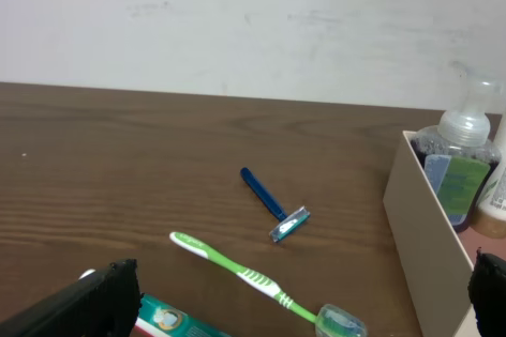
### If this photo were flipped top-to-bottom, would the bottle at 459,156 be to the right or left of the blue ribbed handle?
right

### With a barrier placed midway between the bottle at 459,156 and the blue ribbed handle, which side of it in the image, right or left, would the arm reach to grab the blue ribbed handle?
left

